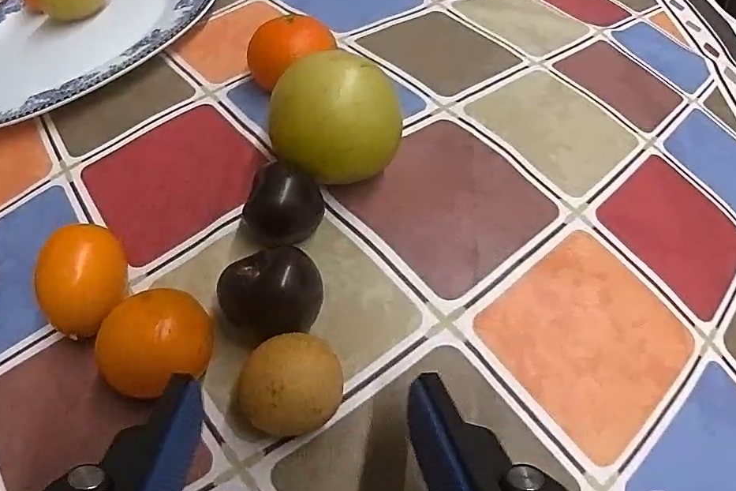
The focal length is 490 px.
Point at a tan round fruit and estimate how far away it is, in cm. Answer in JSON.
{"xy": [290, 381], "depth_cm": 11.7}
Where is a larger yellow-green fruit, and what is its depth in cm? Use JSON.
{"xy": [334, 121], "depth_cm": 15.2}
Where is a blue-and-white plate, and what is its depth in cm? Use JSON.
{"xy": [19, 65], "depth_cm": 25.7}
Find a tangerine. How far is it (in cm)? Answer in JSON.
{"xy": [159, 331], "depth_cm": 12.4}
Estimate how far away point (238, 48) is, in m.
0.240
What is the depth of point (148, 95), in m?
0.223
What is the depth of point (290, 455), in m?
0.128
